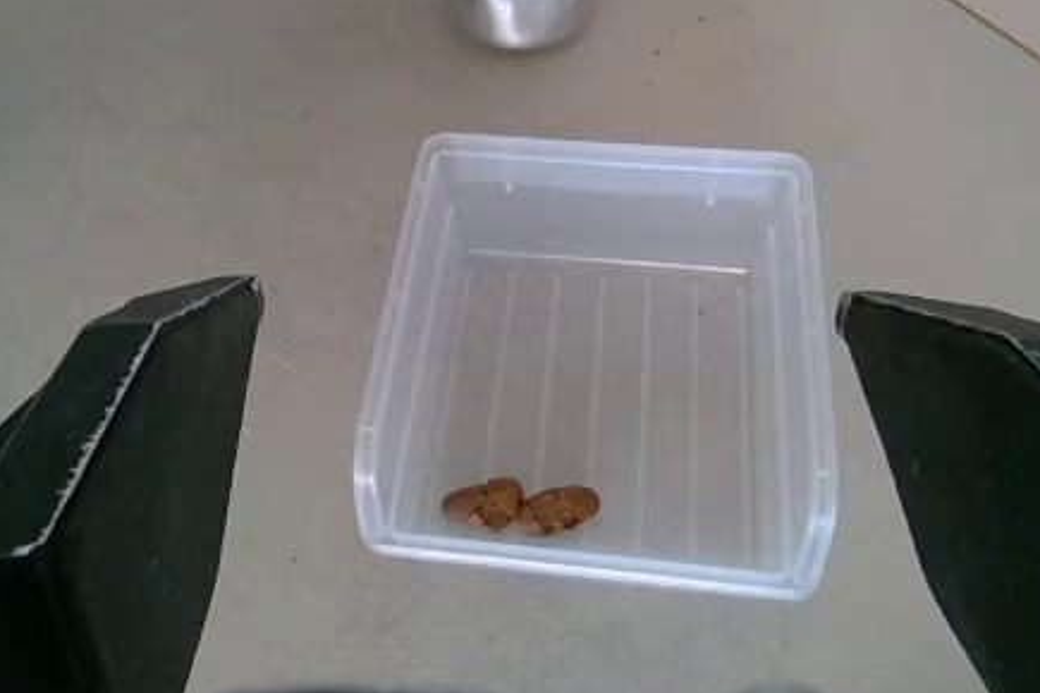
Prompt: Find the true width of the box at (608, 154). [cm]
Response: 10.7

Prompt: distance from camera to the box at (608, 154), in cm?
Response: 25.7

